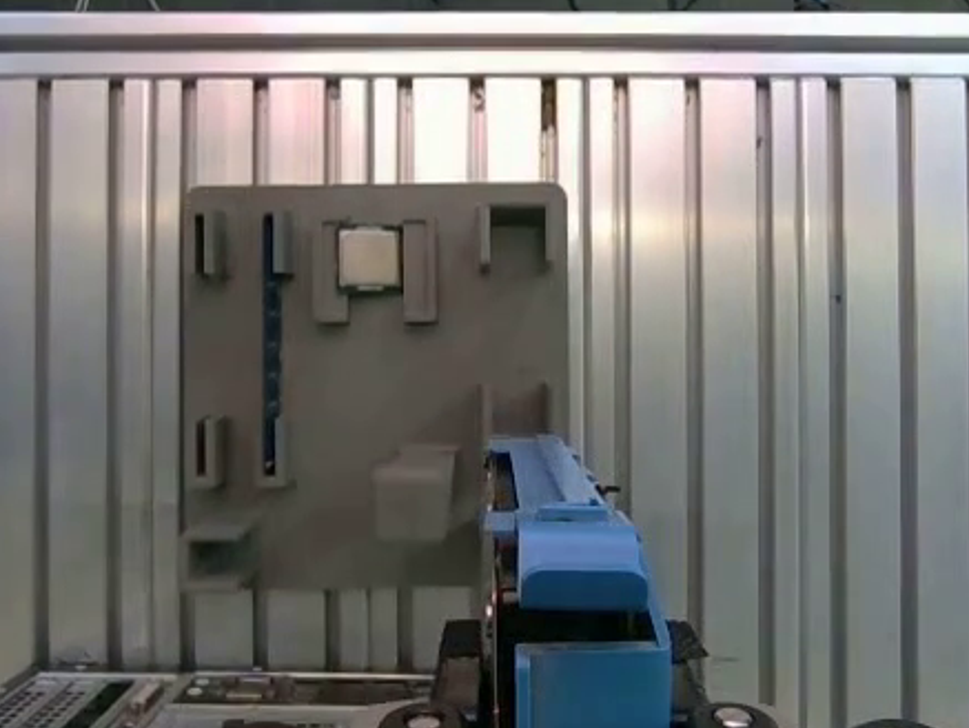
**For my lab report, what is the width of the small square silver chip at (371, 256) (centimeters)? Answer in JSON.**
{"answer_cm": 3.3}

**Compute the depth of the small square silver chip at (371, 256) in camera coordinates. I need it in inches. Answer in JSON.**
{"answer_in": 18.5}

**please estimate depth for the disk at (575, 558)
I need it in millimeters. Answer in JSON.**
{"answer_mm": 127}

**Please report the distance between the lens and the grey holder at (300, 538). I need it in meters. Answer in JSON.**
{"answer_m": 0.474}

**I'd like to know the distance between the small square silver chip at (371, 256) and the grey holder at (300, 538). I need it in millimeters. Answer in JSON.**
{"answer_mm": 156}

